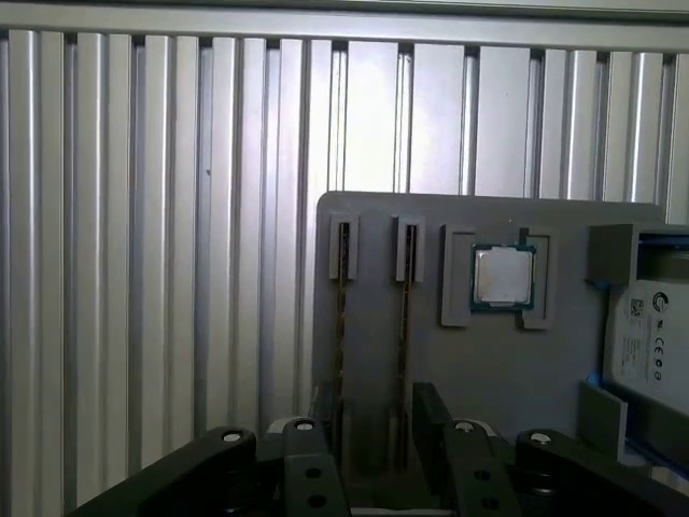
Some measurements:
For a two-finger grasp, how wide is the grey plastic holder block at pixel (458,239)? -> Looks like 1.6 centimetres.
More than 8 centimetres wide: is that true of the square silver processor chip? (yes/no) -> No.
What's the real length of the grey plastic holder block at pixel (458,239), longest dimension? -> 5.6 centimetres.
